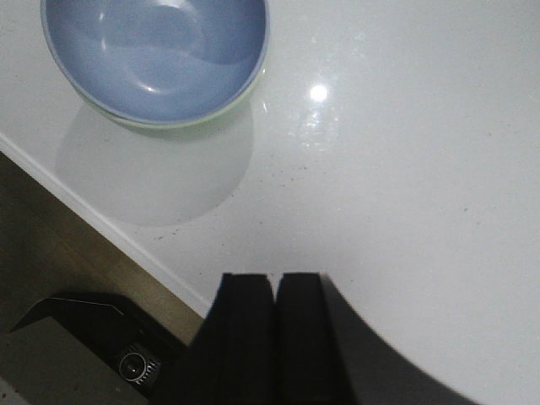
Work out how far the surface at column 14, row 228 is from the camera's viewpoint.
~1017 millimeters
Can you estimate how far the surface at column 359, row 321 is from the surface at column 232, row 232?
~209 millimeters
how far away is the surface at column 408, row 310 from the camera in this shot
~283 millimeters
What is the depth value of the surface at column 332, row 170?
~313 millimeters
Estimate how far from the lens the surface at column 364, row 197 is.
~307 millimeters
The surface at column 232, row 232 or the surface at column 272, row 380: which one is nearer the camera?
the surface at column 272, row 380
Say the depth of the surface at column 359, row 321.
~91 millimeters
